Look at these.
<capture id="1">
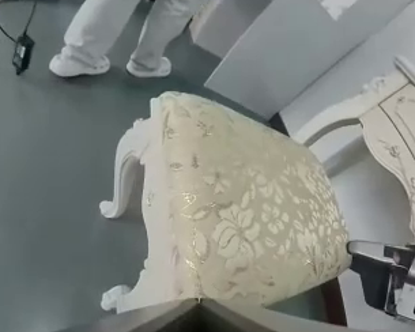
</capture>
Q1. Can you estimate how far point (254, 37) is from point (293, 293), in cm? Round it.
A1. 116 cm

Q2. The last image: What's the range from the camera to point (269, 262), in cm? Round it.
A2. 17 cm

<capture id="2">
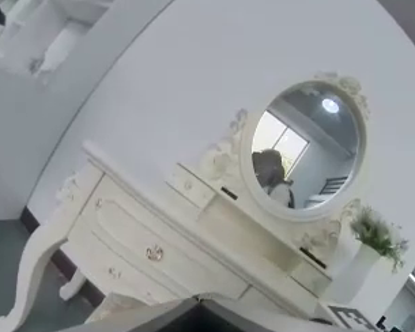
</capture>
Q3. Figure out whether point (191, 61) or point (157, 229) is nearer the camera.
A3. point (157, 229)

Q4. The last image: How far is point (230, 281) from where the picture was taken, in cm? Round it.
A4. 38 cm

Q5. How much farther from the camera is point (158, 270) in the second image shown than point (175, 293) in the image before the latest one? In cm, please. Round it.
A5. 24 cm

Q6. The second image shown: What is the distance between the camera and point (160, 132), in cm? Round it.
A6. 97 cm

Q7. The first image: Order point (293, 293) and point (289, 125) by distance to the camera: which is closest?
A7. point (293, 293)

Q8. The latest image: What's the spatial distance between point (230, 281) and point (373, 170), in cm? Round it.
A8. 89 cm

